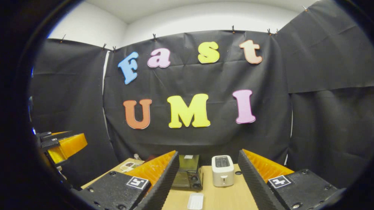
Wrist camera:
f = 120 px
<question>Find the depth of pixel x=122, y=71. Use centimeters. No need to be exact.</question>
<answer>around 113 centimeters</answer>
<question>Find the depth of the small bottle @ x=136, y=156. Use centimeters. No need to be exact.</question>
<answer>around 69 centimeters</answer>
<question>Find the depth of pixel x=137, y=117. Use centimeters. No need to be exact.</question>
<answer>around 108 centimeters</answer>
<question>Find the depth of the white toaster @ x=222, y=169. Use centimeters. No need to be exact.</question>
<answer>around 53 centimeters</answer>
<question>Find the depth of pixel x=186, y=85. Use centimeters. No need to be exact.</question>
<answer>around 102 centimeters</answer>
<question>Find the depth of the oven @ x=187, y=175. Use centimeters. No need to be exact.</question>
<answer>around 51 centimeters</answer>
